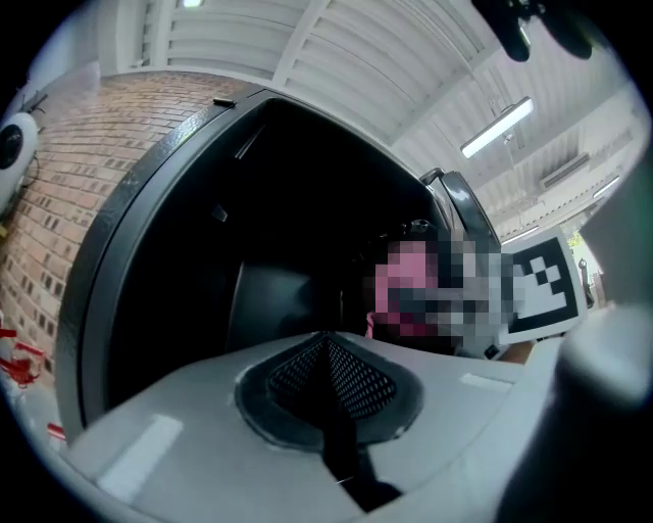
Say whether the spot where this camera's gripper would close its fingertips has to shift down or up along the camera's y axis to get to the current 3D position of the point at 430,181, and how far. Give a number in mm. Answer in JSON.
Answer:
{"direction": "up", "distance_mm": 211}

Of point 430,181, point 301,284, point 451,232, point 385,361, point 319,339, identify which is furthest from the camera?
point 301,284

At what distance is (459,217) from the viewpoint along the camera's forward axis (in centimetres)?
20.9

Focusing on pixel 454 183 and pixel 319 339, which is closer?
pixel 319 339

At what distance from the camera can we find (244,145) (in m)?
0.12

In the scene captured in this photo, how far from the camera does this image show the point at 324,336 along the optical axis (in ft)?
0.34

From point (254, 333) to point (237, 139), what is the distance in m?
0.34

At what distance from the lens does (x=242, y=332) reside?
0.28m

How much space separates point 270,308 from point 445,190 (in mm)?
444

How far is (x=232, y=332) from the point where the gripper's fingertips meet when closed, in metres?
0.28

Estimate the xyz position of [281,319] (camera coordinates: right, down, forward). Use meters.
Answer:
(-0.104, 0.144, 0.337)

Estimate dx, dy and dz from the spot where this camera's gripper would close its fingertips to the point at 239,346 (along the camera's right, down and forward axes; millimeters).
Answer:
(-188, 133, 160)

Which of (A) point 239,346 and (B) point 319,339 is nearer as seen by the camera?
(B) point 319,339

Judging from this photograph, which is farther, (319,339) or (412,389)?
(319,339)

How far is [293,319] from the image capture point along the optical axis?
350 mm

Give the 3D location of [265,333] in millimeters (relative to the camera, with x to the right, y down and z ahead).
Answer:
(-133, 168, 308)

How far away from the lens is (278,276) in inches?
14.57

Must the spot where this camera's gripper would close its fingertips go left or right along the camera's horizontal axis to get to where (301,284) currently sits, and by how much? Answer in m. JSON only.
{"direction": "left", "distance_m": 0.071}

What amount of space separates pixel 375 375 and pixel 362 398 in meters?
0.02

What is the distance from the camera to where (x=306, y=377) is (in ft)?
0.29

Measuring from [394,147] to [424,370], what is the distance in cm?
233.9

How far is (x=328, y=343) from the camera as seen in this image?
102mm

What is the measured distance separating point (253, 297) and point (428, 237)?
1.215 ft

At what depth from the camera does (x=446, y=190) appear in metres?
0.24

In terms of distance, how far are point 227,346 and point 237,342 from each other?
0.075 ft

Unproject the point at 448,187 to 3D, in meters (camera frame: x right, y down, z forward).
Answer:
(0.234, -0.134, 0.234)

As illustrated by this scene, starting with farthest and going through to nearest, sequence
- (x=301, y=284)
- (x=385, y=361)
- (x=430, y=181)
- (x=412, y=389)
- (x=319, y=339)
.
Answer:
(x=301, y=284), (x=430, y=181), (x=319, y=339), (x=385, y=361), (x=412, y=389)
